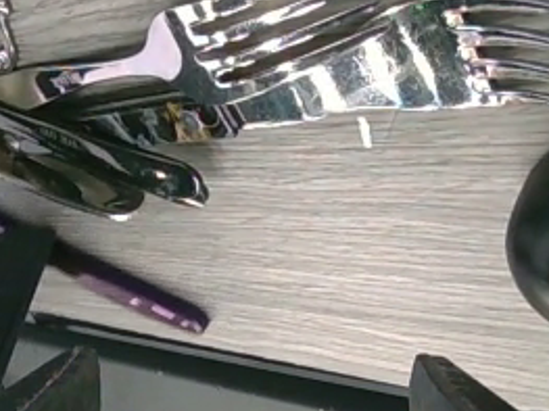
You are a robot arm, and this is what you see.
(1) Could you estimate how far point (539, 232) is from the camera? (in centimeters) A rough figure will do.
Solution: Roughly 15 cm.
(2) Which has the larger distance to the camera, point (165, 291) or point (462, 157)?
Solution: Point (165, 291).
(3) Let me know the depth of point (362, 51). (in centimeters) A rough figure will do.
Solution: Roughly 17 cm.
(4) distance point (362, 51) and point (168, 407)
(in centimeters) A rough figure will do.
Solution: Roughly 25 cm.
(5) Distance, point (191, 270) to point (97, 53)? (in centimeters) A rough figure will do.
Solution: Roughly 8 cm.
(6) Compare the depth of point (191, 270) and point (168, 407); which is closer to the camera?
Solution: Point (191, 270).
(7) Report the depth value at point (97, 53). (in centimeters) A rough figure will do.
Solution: Roughly 22 cm.
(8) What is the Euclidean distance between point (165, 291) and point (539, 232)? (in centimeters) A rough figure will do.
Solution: Roughly 17 cm.
